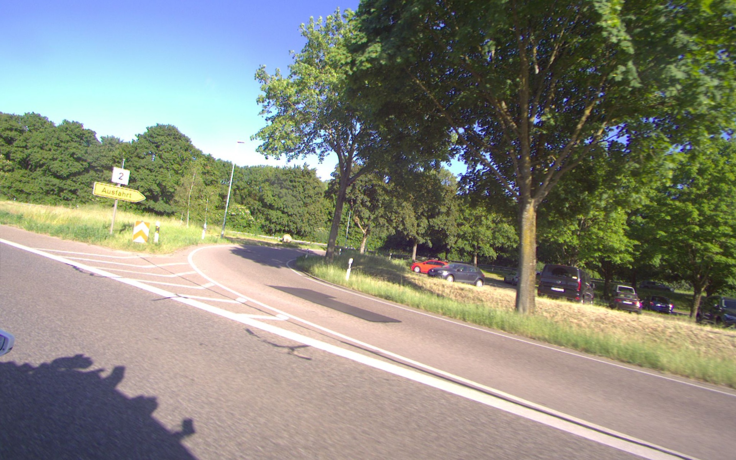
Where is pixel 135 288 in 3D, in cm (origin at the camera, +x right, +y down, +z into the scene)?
(-469, 93, 757)

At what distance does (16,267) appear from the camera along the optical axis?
808 cm

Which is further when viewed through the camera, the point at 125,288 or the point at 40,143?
the point at 40,143

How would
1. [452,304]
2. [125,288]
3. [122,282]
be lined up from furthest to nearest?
[452,304]
[122,282]
[125,288]

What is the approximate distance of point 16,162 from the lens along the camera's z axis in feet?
218

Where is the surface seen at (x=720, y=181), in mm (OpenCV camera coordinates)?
(24673, -4015, 26591)

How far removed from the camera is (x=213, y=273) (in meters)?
11.9

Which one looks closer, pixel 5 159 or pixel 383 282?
pixel 383 282

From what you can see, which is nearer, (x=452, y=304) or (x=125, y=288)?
(x=125, y=288)

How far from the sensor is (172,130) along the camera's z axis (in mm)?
68163

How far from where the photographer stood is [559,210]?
15.7 meters

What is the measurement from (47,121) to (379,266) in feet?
254

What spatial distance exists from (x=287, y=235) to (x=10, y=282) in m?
57.5

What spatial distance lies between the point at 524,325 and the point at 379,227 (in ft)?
108

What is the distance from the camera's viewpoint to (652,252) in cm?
3361

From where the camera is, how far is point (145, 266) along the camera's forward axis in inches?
438

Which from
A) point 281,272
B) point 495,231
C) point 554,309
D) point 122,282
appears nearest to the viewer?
point 122,282

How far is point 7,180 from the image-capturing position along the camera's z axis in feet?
199

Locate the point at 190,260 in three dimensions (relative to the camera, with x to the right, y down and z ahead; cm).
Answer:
(-678, 76, 1434)

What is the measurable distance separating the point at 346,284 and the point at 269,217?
59741 millimetres

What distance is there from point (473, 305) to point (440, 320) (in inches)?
62.6

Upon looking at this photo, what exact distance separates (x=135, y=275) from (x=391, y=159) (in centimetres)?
1159

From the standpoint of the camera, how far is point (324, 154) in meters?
25.6
